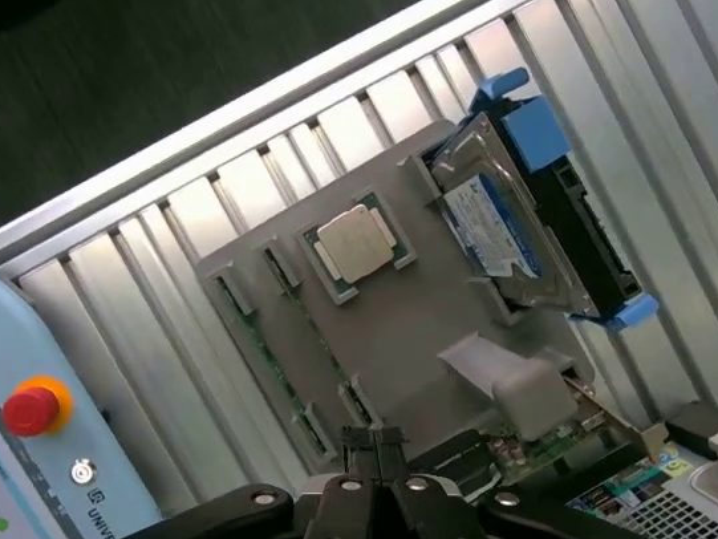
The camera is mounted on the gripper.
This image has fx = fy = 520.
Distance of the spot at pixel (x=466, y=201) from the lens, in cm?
29.8 cm
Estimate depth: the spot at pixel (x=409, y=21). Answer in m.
0.375 m
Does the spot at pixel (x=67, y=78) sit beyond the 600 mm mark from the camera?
Yep
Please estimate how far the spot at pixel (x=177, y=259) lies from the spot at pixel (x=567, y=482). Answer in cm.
31.7 cm
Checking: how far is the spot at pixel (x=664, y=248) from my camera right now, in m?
0.384 m
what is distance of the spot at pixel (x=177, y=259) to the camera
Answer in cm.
36.7 cm
